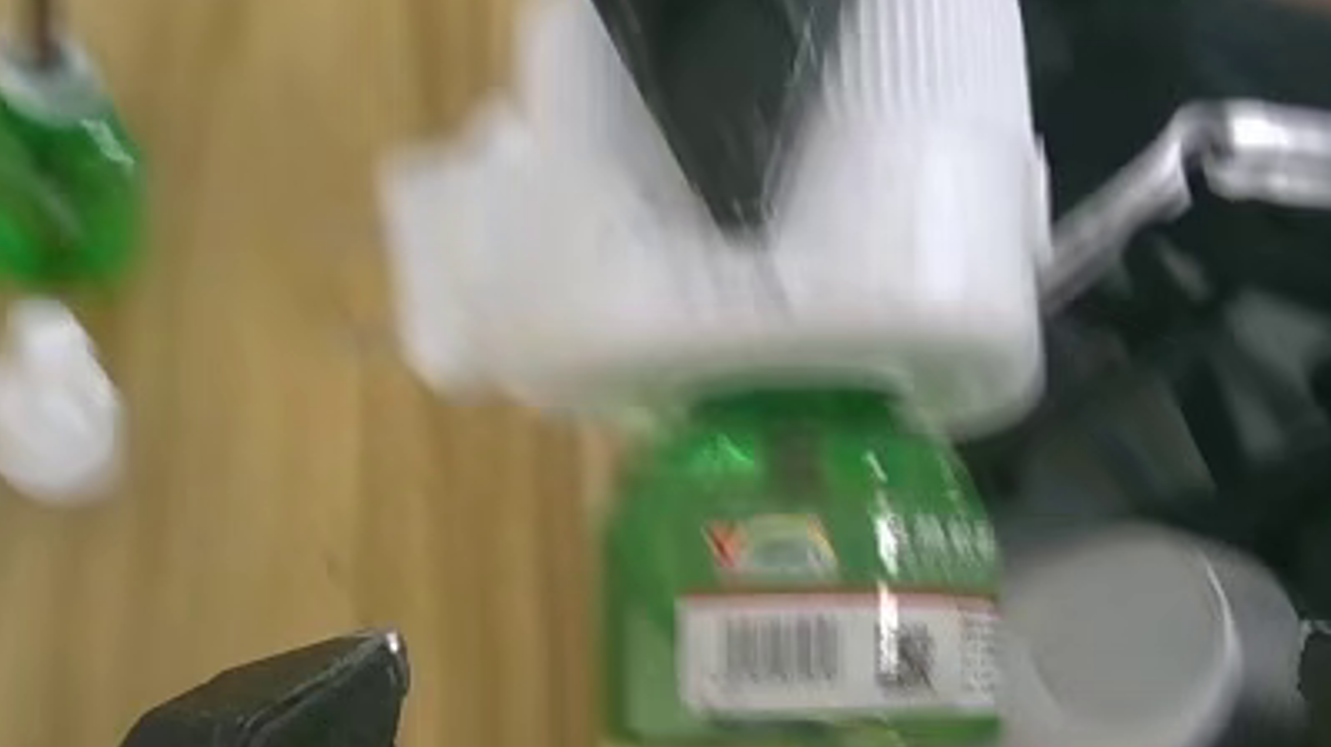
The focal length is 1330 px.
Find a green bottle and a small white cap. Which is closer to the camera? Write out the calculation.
Green bottle: pixel (808, 585), depth ≈ 12.7 cm
Small white cap: pixel (48, 401), depth ≈ 28.0 cm
Compare the depths: 12.7 < 28.0
Closer to the camera: green bottle
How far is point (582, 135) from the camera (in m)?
0.130
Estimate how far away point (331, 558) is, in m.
0.308
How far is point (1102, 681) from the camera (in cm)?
42.3
